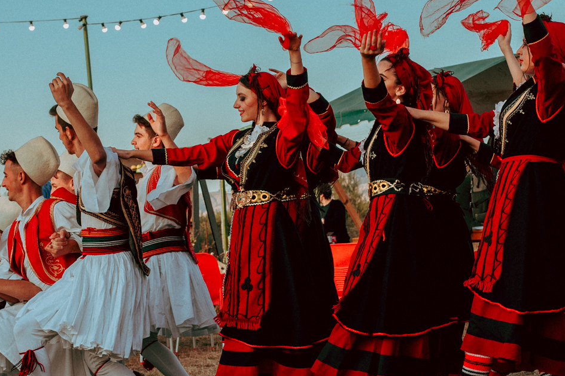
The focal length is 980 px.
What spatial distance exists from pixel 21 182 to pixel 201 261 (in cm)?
315

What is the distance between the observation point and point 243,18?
4.81 m

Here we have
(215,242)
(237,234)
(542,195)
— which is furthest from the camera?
(215,242)

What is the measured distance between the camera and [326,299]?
4.92m

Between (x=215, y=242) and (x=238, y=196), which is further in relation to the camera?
(x=215, y=242)

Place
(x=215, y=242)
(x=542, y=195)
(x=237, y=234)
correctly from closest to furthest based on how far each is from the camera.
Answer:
(x=542, y=195) < (x=237, y=234) < (x=215, y=242)

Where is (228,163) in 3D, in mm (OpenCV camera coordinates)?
(-282, -127, 5081)

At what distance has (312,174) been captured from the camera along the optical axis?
4.95 meters

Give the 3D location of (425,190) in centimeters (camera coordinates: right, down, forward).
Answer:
(67, 1, 465)

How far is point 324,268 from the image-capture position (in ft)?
16.3

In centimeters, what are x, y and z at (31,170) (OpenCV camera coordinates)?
(-132, -9, 510)

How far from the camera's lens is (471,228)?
9.22 m

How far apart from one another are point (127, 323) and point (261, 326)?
654mm

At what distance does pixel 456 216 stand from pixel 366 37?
111 centimetres

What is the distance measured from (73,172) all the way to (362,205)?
74.2 ft

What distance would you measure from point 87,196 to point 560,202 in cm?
225

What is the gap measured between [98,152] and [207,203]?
257cm

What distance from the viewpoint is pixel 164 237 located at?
5.64m

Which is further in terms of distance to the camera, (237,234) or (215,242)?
(215,242)

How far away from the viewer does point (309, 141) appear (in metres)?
4.90

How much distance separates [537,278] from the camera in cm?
412

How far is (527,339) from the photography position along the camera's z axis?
4.17 m
